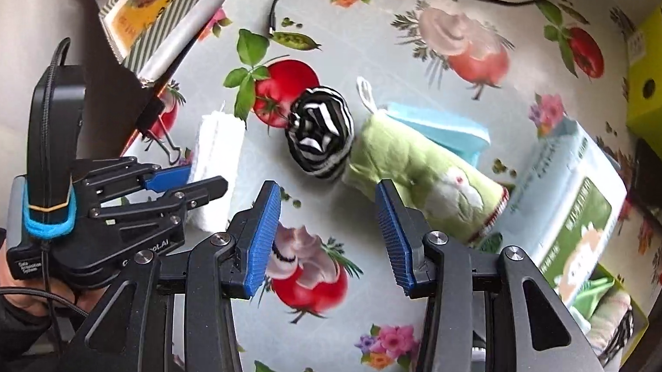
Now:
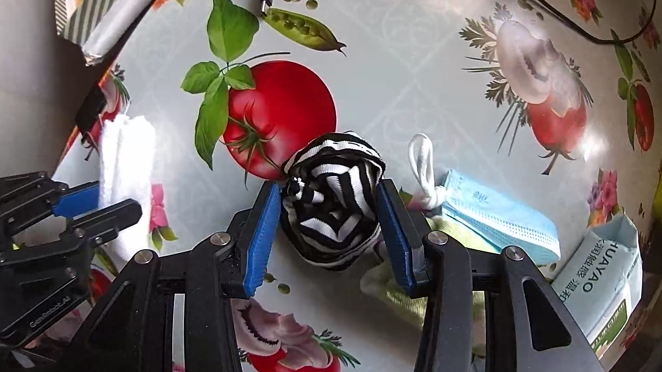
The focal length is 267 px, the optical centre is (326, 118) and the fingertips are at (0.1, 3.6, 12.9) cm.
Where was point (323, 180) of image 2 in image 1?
[307, 113]
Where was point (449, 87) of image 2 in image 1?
[387, 56]
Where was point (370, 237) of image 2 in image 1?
[342, 149]
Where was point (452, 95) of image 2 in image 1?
[389, 60]
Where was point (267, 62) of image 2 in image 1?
[277, 62]
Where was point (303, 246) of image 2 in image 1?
[302, 160]
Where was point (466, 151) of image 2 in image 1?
[407, 92]
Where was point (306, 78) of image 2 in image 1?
[300, 66]
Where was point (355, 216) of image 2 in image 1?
[328, 134]
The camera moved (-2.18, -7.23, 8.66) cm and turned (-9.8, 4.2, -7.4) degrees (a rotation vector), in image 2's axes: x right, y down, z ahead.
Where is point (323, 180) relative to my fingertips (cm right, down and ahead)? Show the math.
Match in image 1: (307, 113)
Lens distortion: small
With the camera's turn undone = (307, 113) rotated by (9.8, -4.2, 7.4) degrees = (290, 63)
Shift in y = 63 - 180 = -117 px
Pixels from centre = 63 - 118 = -55 px
Depth = (focal length * move down - pixels from centre * move ahead) / shift = (267 * (-7.23) - (-55) * 8.66) / (-117) = (-1930.41 - (-476.3)) / (-117) = -1454.11 / (-117) = 12.4 cm
Right of the camera = (x - centre x) * depth / focal length = (323 - 326) * 12.4 / 267 = -0.1 cm
Down from the camera = (y - centre y) * depth / focal length = (180 - 118) * 12.4 / 267 = 2.9 cm
Offset = (right, down, depth) - fingertips = (-0.1, 2.9, 12.4) - (0.1, 3.6, 12.9) = (-0.2, -0.7, -0.5) cm
Between the fingers? yes
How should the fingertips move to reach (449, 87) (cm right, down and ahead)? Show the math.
Match in image 1: (387, 56)
Lens distortion: small
With the camera's turn undone = (387, 56) rotated by (9.8, -4.2, 7.4) degrees = (380, 15)
Shift in y = 15 - 87 = -72 px
Pixels from centre = 15 - 118 = -103 px
Depth = (focal length * move down - pixels from centre * move ahead) / shift = (267 * (-7.23) - (-103) * 8.66) / (-72) = (-1930.41 - (-891.98)) / (-72) = -1038.43 / (-72) = 14.4 cm
Right of the camera: about 7.2 cm
Down from the camera: about -1.8 cm
Offset = (right, down, depth) - fingertips = (7.2, -1.8, 14.4) - (0.1, 3.6, 12.9) = (7.1, -5.4, 1.5) cm
Between the fingers? no
